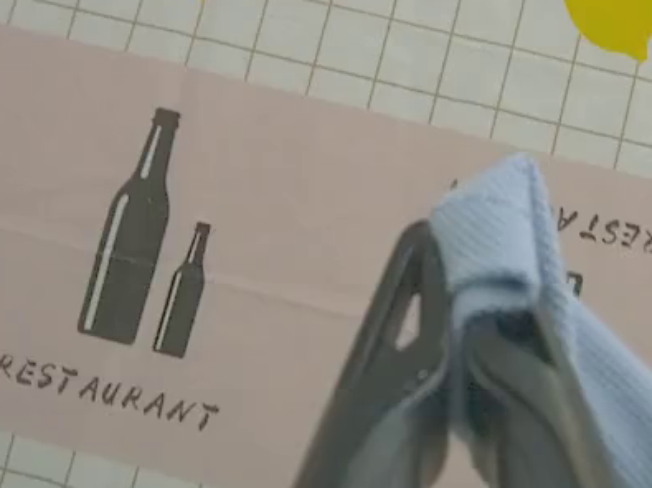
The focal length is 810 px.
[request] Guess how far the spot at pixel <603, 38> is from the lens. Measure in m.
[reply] 0.554 meters
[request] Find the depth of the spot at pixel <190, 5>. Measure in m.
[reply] 0.586 meters
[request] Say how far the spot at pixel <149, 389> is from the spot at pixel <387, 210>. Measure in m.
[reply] 0.203 meters
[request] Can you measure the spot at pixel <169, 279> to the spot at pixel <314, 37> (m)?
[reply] 0.197 meters
